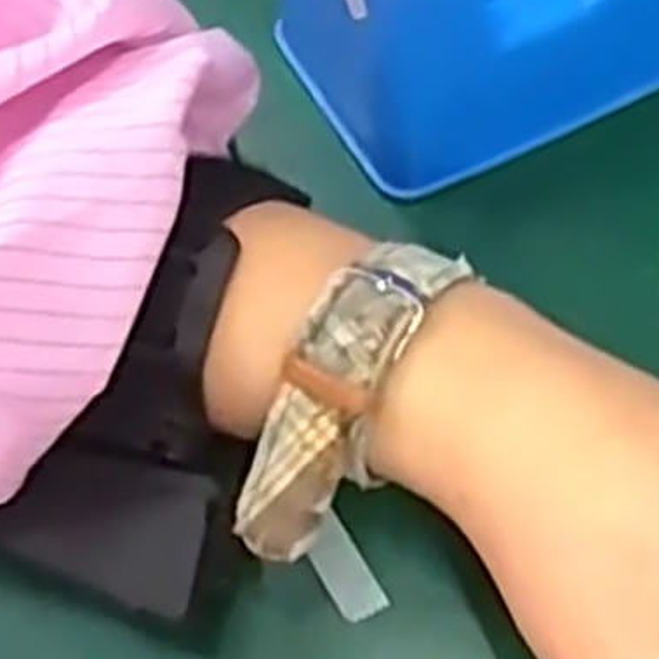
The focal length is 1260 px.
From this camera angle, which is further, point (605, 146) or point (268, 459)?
point (605, 146)

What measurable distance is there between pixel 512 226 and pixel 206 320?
106 millimetres

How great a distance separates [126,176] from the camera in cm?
24.4

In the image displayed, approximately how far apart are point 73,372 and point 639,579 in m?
0.109

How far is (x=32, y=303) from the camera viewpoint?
23.3cm

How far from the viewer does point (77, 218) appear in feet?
0.780

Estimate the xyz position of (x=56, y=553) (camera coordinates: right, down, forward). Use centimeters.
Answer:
(-5.4, 4.5, 26.6)

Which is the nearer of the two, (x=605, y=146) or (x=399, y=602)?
(x=399, y=602)

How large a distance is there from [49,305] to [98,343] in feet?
0.039

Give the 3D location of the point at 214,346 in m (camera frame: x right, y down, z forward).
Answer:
(-0.023, 0.003, 0.262)

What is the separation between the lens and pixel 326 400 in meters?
0.247

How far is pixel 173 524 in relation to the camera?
264mm

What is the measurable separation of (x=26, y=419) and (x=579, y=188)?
0.164 meters

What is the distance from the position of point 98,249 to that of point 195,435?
0.174 feet

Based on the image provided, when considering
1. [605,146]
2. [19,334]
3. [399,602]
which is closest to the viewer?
[19,334]

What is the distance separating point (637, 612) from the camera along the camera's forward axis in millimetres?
224

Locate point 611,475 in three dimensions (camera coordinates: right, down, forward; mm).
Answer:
(52, 27, 233)

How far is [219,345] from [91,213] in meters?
0.040

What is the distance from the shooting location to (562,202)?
1.104 ft

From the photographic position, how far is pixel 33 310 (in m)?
0.233

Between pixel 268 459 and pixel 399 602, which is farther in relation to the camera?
pixel 399 602

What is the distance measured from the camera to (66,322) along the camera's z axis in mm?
236

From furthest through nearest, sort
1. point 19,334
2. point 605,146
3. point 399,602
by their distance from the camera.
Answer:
point 605,146
point 399,602
point 19,334
